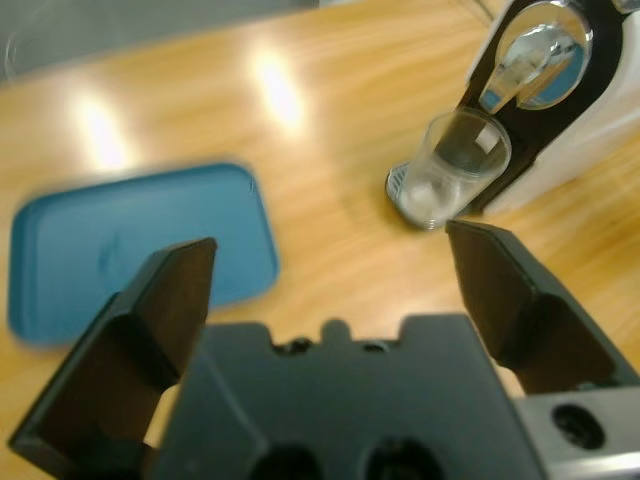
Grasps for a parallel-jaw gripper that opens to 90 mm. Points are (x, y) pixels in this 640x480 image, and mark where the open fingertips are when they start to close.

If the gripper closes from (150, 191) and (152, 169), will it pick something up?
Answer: Yes

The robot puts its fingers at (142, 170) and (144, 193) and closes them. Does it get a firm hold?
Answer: Yes

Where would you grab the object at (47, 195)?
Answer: [[140, 170], [143, 193]]

